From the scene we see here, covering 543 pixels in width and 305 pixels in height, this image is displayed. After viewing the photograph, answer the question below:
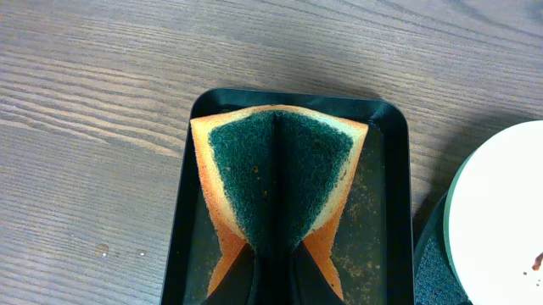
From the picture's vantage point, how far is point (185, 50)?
0.983ft

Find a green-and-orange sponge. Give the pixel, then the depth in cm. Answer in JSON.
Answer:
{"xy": [276, 169], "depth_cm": 8.5}

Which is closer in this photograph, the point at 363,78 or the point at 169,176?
the point at 169,176

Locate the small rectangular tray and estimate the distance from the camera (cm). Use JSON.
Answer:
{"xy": [386, 211], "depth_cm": 25.2}

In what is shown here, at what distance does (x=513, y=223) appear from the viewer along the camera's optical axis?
0.238 metres

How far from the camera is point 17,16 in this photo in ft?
1.013

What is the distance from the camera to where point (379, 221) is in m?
0.250

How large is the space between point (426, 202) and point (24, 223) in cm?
37.3

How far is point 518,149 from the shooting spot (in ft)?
0.789

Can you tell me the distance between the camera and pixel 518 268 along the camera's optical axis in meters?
0.232

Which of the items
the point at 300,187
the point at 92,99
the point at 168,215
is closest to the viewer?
the point at 300,187

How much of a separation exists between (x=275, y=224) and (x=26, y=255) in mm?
281

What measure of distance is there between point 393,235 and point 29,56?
0.412 metres

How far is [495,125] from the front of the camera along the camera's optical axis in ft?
0.920

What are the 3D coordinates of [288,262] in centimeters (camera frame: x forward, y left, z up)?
(7.4, -0.4, -3.0)

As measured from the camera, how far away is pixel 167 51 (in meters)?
0.299

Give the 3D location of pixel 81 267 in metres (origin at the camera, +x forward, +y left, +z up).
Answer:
(0.240, 0.170, -0.101)

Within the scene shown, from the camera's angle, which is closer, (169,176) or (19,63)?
(169,176)

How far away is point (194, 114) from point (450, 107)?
0.258 m
